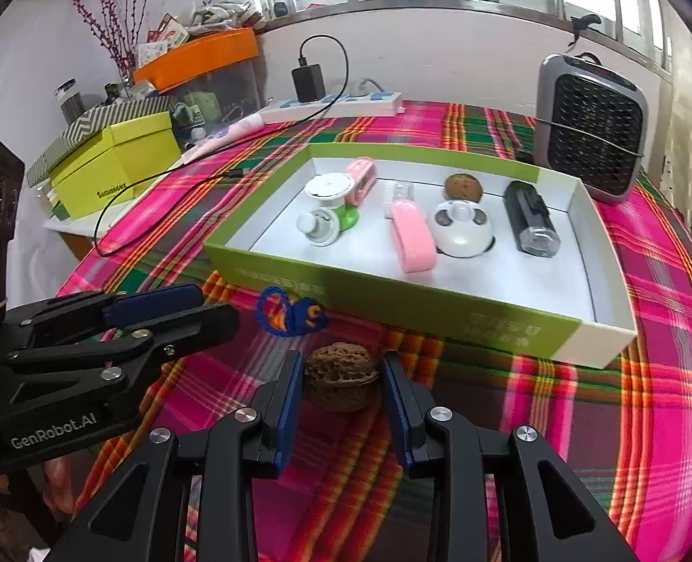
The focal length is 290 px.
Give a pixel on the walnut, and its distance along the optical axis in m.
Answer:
[340, 381], 0.104 m

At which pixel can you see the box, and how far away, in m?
(389, 301), 0.130 m

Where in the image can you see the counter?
(577, 442)

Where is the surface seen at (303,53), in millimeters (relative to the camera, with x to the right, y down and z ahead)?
(-90, -501, 486)

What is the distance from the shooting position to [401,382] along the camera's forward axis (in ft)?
0.308

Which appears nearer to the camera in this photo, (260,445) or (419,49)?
(260,445)

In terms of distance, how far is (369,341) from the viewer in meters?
0.142

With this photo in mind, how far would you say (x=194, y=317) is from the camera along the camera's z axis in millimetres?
108

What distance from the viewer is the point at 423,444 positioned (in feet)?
0.228

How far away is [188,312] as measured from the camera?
0.351 ft

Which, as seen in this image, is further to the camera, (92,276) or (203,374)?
(92,276)

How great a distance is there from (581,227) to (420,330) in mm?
154

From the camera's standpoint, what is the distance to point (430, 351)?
0.434 feet

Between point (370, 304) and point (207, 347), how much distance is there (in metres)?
0.077

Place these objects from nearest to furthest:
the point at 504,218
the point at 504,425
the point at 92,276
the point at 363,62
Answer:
1. the point at 504,425
2. the point at 504,218
3. the point at 92,276
4. the point at 363,62

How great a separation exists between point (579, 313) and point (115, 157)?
1.794 ft

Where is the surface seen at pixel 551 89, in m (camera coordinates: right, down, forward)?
(0.178, -0.166, 0.160)

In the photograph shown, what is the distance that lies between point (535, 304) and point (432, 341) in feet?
0.220

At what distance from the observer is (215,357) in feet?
0.486

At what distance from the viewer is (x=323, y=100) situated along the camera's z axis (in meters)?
0.420
